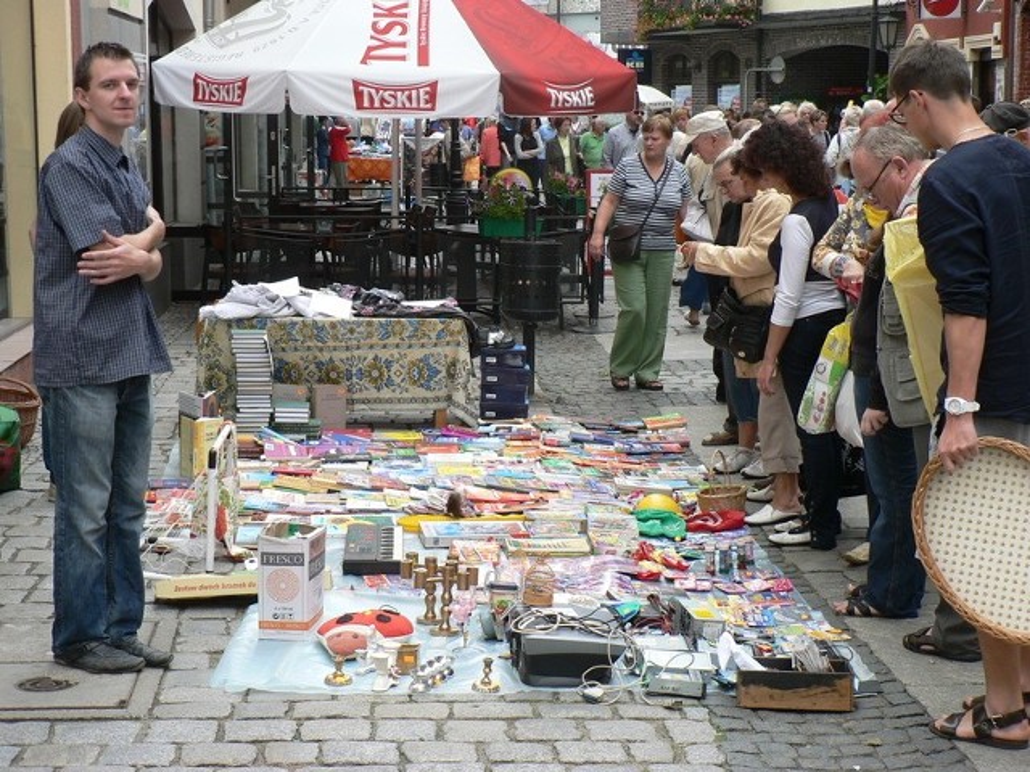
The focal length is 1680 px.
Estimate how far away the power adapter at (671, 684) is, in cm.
565.6
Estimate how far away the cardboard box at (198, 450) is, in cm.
830.5
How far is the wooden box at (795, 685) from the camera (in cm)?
554.3
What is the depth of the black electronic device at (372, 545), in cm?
715.6
